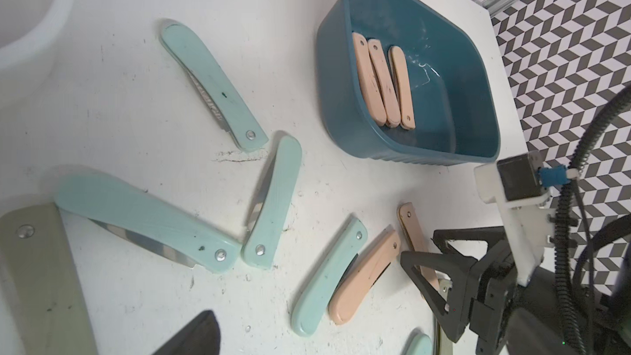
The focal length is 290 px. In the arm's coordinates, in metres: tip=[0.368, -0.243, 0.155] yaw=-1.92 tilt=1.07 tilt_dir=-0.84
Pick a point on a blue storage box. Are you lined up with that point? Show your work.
Blue storage box: at (453, 136)
Where the gripper would land, going straight down: (216, 302)
Gap right in the image ≈ 0.295 m
Gap up in the image ≈ 0.196 m
Image right, in the arm's axes = (cos(yaw), sin(yaw)) = (cos(-1.92), sin(-1.92)) = (-0.342, -0.940)
Image up, in the arm's axes = (-sin(yaw), cos(yaw)) = (0.940, -0.342)
Move = gap right × image right + gap up × image up = 0.295 × (-0.342, -0.940) + 0.196 × (0.940, -0.342) = (0.083, -0.344) m
New position = tip + move = (0.368, -0.243) + (0.083, -0.344) = (0.451, -0.587) m
Distance to move = √(0.083² + (-0.344)²) = 0.354 m
Lined up (within 0.02 m)? 0.354 ≥ 0.02, so no
